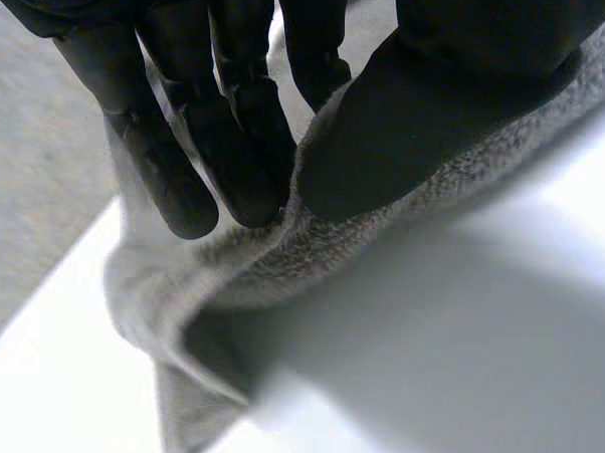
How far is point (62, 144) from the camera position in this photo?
54.9cm

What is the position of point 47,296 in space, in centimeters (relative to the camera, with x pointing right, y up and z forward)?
(-31.6, -8.7, 48.0)

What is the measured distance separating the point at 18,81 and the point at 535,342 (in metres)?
0.630

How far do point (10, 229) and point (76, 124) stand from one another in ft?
0.565

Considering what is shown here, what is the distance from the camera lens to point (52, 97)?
53.3 cm

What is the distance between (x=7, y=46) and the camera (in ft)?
1.635

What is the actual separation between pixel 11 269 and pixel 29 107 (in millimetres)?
225

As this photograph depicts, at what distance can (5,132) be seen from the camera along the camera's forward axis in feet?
1.680

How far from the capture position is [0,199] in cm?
52.2

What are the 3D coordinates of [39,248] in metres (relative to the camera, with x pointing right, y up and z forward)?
(-0.377, -0.032, 0.557)

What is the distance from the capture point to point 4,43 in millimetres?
496

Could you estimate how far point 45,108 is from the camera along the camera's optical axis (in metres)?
0.531

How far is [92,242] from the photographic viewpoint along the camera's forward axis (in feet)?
1.668

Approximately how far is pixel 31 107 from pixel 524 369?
0.620m

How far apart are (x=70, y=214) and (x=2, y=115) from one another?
0.498 ft

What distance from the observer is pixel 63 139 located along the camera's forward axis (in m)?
0.549

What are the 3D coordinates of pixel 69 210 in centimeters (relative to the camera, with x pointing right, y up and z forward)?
(-34.0, 2.3, 56.8)
